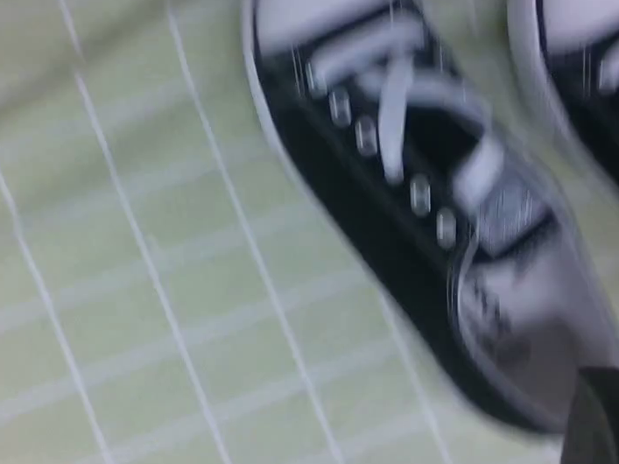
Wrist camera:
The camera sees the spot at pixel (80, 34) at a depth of 0.39 m.
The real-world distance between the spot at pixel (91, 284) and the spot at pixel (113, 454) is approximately 0.08 m.
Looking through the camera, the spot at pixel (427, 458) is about 0.38 m away.
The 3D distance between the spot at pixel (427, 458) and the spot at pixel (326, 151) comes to 0.15 m.
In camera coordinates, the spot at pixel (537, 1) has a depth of 0.37 m.
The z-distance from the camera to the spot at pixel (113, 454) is 0.36 m.
